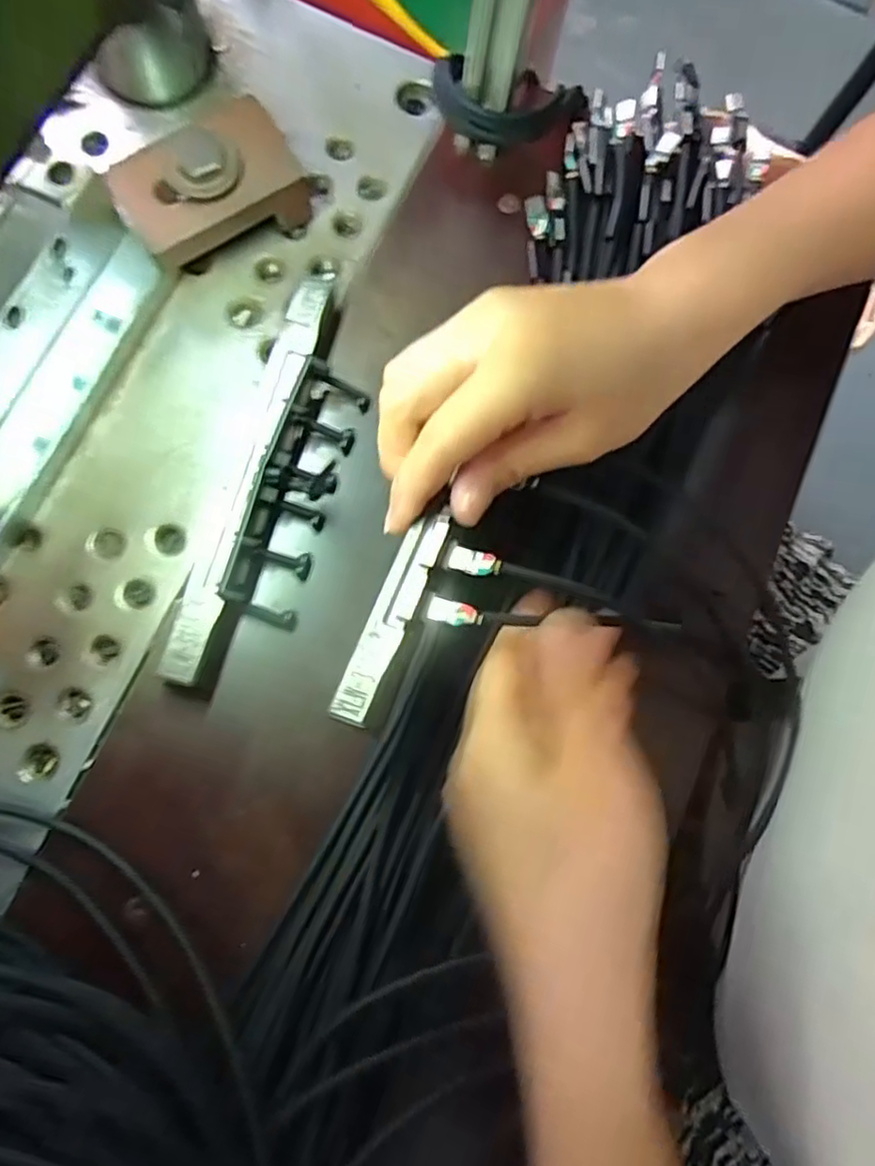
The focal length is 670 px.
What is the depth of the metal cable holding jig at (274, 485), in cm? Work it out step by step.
Opposite edges: (334, 275), (181, 690)
Real size ≈ 18.4 cm
Apparent size = √((334 − 181)² + (690 − 275)²) = 442 px
Depth = focal length × real size ÷ apparent size = 670 × 18.4 ÷ 442 = 27.9 cm
